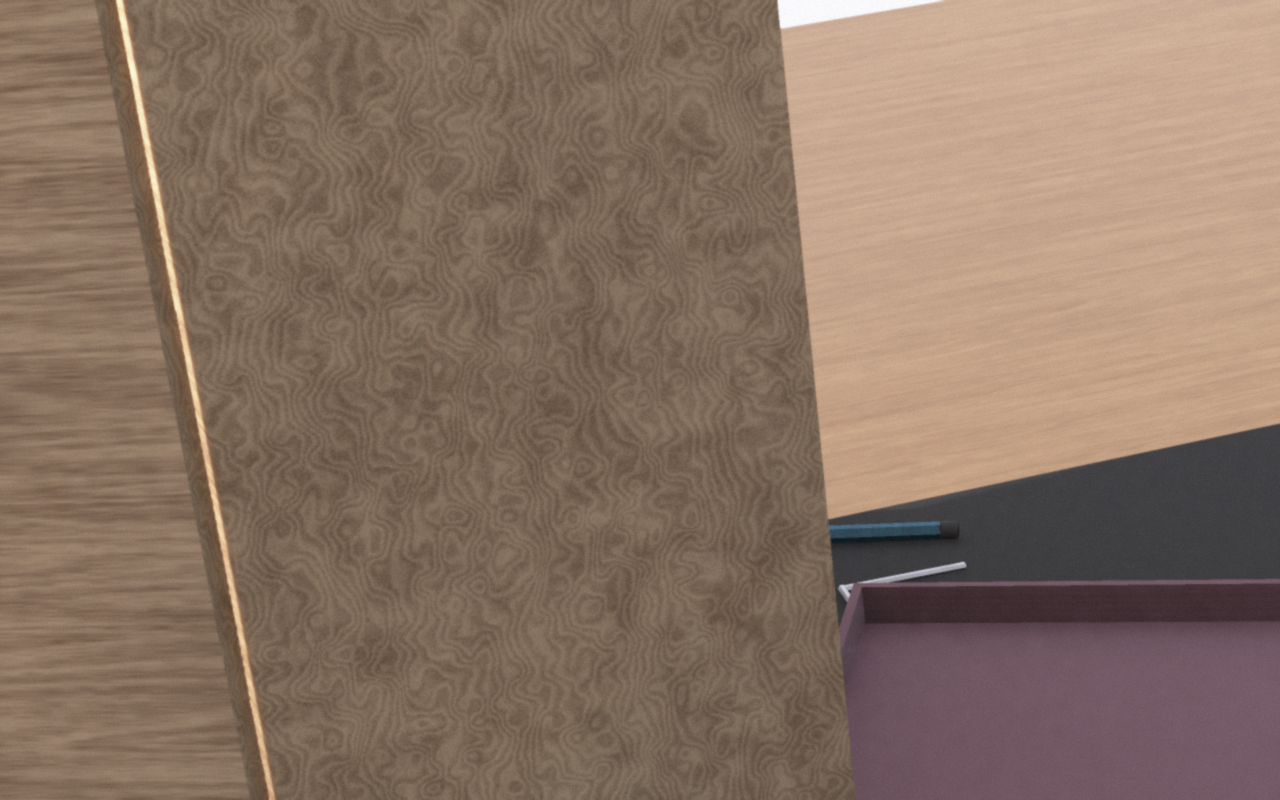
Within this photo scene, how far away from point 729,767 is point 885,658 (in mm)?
317

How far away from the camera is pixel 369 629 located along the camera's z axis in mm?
766

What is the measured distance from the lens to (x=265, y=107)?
0.71 metres

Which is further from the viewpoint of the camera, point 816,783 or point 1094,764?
point 1094,764

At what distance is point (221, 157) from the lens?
27.78 inches

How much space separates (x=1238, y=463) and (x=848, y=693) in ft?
1.01

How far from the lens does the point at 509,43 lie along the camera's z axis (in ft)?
2.38

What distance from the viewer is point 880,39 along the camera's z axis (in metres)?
5.53

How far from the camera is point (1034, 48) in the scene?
208.02 inches

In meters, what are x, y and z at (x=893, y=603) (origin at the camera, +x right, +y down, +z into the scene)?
(0.118, 0.095, 1.163)

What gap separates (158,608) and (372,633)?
0.07 meters

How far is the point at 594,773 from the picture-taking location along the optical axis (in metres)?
0.81

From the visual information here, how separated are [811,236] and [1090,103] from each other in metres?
0.88

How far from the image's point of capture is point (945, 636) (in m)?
1.15

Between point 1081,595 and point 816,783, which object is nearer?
point 816,783

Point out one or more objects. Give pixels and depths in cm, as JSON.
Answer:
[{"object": "pencil", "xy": [894, 532], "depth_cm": 125.5}]

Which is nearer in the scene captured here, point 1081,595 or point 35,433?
point 35,433

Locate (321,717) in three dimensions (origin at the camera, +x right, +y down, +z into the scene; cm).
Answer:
(-9.8, 9.8, 76.8)
